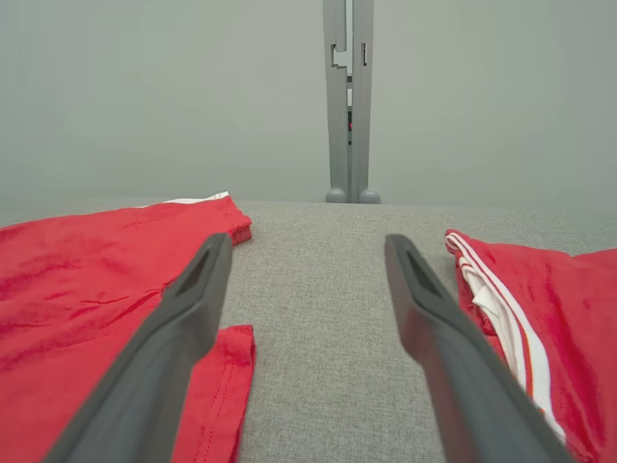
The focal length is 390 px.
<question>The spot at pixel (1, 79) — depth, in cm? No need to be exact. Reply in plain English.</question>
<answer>In camera coordinates, the spot at pixel (1, 79) has a depth of 72 centimetres.</answer>
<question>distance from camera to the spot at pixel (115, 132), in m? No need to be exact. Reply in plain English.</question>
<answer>The spot at pixel (115, 132) sits 0.74 metres from the camera.</answer>
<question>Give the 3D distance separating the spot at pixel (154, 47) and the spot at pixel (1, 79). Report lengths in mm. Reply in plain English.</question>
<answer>The actual distance between the spot at pixel (154, 47) and the spot at pixel (1, 79) is close to 355 millimetres.</answer>
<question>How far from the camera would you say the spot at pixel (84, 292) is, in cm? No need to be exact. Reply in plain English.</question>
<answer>The distance from the camera to the spot at pixel (84, 292) is 29 centimetres.</answer>
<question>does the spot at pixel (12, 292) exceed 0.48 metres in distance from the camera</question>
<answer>Nope</answer>
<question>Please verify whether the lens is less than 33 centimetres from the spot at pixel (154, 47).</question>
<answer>Nope</answer>
